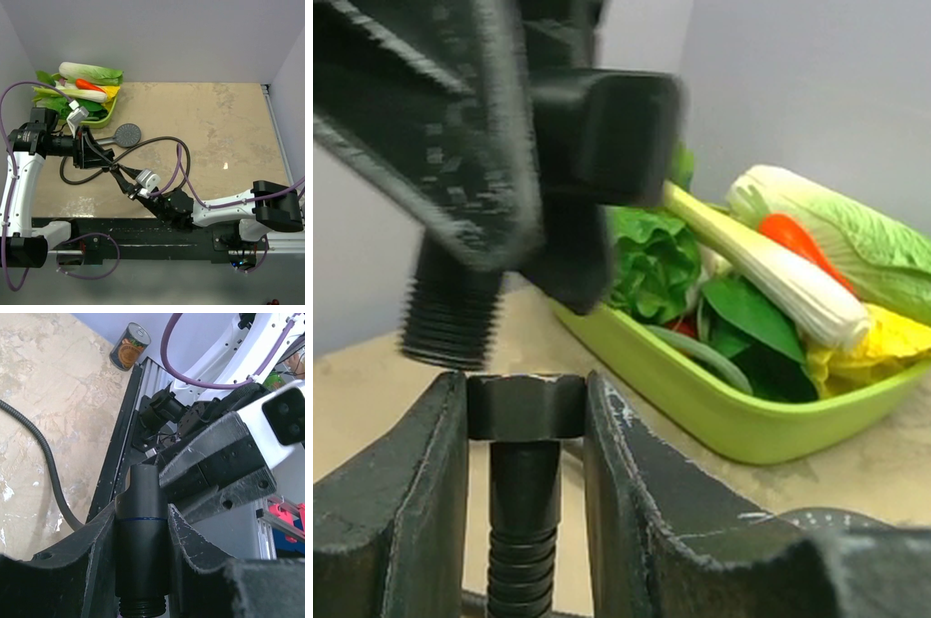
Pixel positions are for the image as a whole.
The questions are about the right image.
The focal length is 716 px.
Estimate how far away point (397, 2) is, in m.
0.14
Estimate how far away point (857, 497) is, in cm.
54.9
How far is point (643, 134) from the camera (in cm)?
12.5
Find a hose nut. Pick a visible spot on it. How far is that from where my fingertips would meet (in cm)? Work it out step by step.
Where the fingertips would meet: at (526, 390), depth ≈ 14.9 cm
Hose nut: at (526, 399), depth ≈ 13.6 cm
Ahead = object depth - fingertip depth = 13.6 - 14.9 = -1.3 cm
Right of the fingertips ≈ 0.0 cm
Down from the fingertips ≈ 0.0 cm
Total distance = √(ahead² + right² + down²) = √((-1.3)² + 0.0² + 0.0²) = 1.3 cm
